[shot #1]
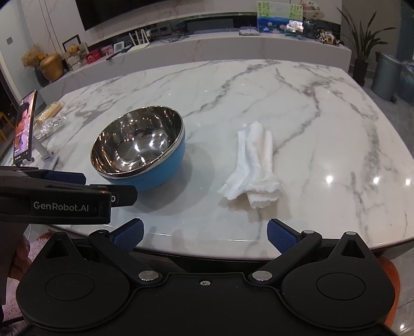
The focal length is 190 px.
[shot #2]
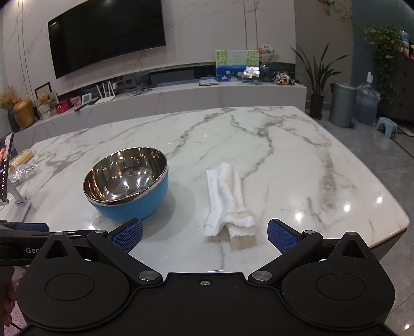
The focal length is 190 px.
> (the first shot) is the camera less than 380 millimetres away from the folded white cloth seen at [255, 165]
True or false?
true
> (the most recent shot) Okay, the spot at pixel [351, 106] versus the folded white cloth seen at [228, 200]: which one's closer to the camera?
folded white cloth seen at [228, 200]
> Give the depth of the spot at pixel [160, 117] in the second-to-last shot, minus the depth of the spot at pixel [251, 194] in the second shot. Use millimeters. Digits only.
-39
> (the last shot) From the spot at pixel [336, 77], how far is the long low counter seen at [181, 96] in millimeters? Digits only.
1608
